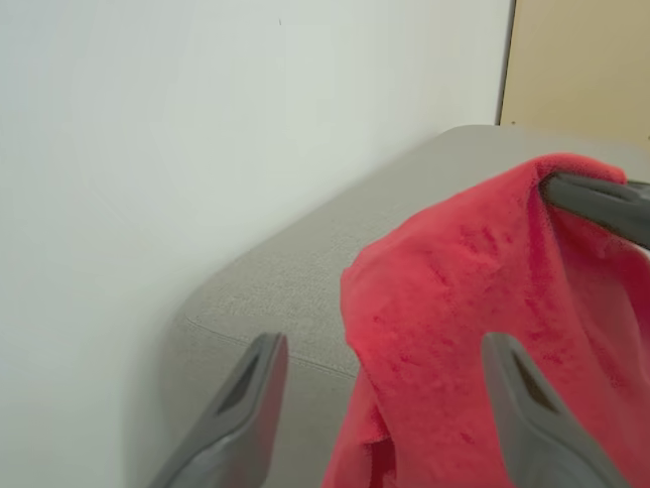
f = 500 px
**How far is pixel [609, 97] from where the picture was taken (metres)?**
Roughly 1.717 metres from the viewpoint.

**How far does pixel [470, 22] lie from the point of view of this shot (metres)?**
Pixel [470, 22] sits about 1.433 metres away.

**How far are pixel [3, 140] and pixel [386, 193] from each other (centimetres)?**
54.7 centimetres

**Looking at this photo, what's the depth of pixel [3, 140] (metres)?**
Somewhere near 0.465 metres.

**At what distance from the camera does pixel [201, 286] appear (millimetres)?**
Somewhere near 667 millimetres.

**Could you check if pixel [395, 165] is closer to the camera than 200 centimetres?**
yep

